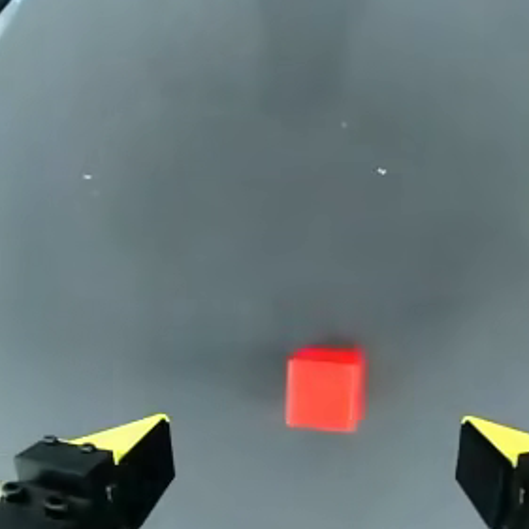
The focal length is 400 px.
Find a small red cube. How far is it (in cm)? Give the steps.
Position in the image: (324, 377)
Edges: (287, 390), (362, 390)
Size in the image = 362 - 287 = 75 px
Real size ≈ 3.2 cm
Distance from the camera = focal length · real size / size in the image = 400 · 3.2 / 75 = 17.1 cm
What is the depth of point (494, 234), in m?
0.175
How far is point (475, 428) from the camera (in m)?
0.092
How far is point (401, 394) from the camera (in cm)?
18.5
